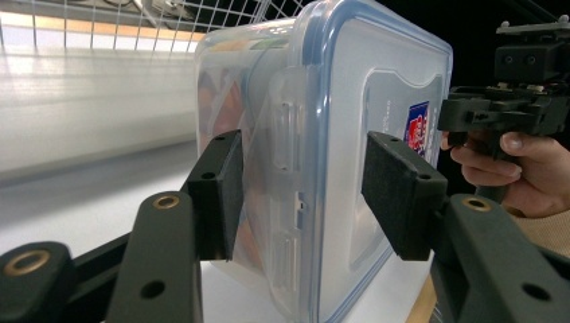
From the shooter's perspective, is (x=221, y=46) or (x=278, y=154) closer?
(x=278, y=154)

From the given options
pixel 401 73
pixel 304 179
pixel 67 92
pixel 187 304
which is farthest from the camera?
pixel 67 92

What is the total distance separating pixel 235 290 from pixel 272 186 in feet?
0.550

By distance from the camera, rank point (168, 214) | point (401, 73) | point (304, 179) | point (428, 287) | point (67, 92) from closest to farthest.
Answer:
point (168, 214)
point (304, 179)
point (401, 73)
point (67, 92)
point (428, 287)

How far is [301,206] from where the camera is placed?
0.108 metres

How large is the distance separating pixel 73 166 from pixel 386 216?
267 mm

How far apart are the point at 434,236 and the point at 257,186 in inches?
2.83

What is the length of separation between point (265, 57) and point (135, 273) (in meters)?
0.088

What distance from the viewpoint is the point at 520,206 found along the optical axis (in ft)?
0.907

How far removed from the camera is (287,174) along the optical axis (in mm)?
110

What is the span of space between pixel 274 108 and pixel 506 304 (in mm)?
85

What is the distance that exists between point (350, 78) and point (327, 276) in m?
0.085

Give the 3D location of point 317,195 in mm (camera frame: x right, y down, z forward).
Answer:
(12, 12, 104)

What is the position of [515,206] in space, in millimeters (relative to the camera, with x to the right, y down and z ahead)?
(223, 43, 280)

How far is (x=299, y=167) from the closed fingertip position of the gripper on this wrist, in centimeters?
0.7

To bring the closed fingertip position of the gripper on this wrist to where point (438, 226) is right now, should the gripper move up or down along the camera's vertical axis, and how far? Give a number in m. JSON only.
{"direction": "down", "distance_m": 0.022}

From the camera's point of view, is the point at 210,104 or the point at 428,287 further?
the point at 428,287

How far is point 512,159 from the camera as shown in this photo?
24.6 centimetres

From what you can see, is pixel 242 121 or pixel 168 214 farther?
pixel 242 121

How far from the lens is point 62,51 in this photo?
316 mm

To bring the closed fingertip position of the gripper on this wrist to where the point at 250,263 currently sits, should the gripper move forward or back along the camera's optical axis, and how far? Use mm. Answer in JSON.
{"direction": "forward", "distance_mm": 39}

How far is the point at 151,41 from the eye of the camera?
405mm

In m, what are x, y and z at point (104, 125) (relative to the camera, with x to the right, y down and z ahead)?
(-0.177, -0.035, 0.284)

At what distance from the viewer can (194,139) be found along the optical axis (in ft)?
1.123

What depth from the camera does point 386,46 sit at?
15.0 centimetres

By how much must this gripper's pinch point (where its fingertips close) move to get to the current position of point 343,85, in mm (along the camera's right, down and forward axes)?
(18, -25, 5)

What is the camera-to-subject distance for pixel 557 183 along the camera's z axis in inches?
9.80
